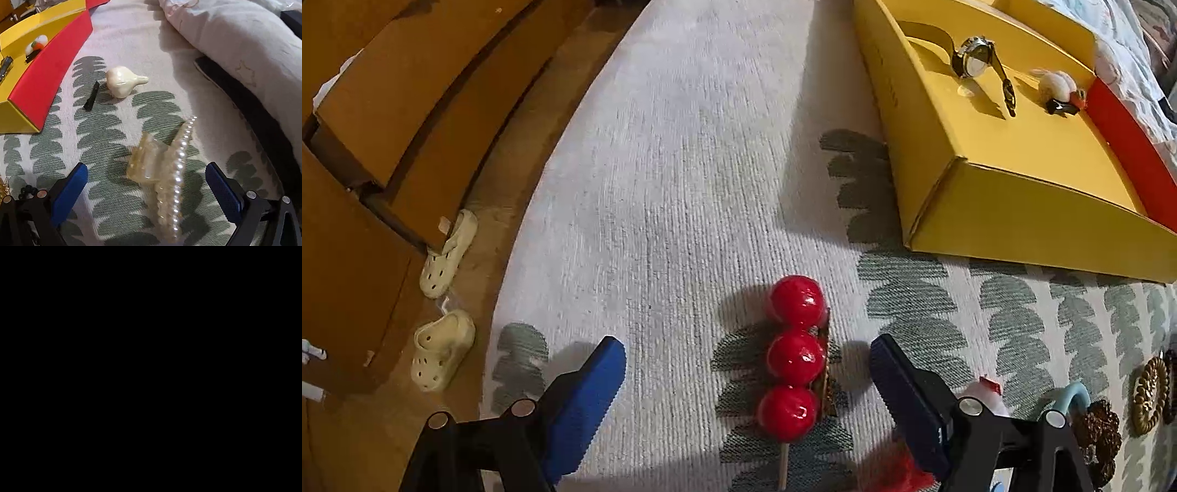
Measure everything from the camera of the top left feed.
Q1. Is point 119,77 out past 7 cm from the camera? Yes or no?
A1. yes

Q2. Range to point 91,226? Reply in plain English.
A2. Roughly 9.3 cm from the viewpoint.

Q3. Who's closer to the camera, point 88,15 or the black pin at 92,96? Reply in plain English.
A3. It's the black pin at 92,96.

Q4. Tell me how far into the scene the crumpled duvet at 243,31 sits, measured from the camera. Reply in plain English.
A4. Roughly 10.7 cm.

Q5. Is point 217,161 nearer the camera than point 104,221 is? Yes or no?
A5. no

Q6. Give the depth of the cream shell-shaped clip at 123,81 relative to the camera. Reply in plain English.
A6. The camera is 13.2 cm from the cream shell-shaped clip at 123,81.

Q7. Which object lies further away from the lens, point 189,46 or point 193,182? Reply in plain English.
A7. That's point 189,46.

